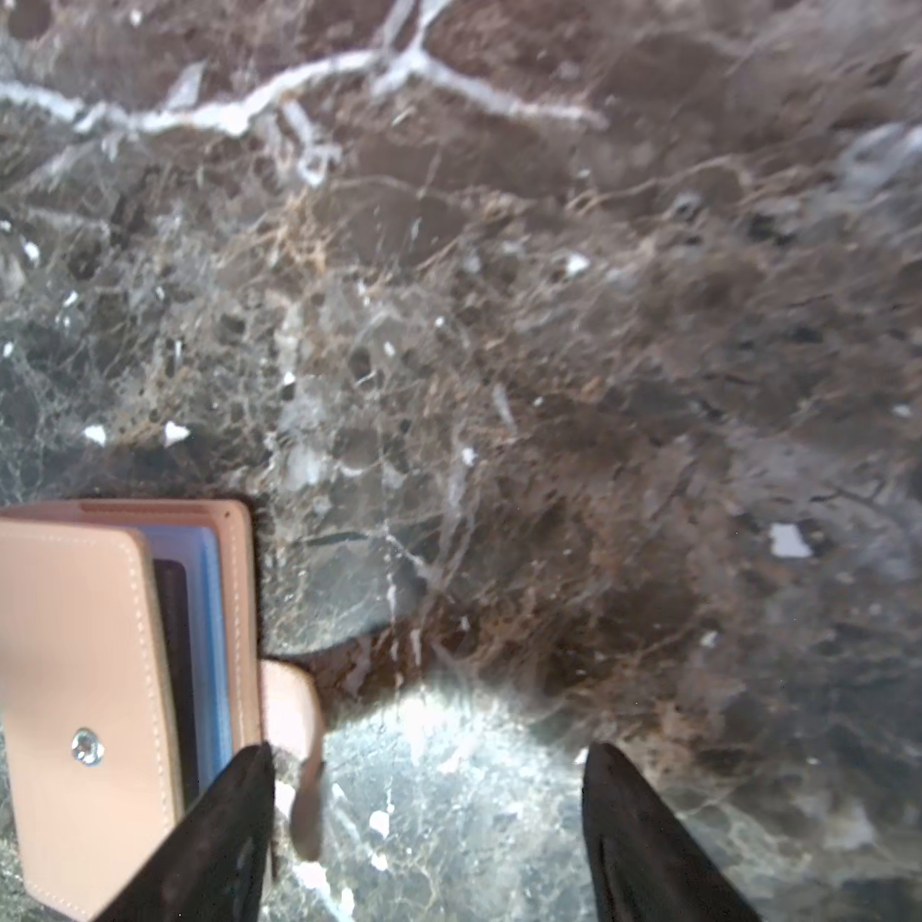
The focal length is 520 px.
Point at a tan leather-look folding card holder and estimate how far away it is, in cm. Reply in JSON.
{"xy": [114, 664], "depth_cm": 12.0}
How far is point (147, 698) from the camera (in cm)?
11.8
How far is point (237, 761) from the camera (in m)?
0.09
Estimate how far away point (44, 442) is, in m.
0.16
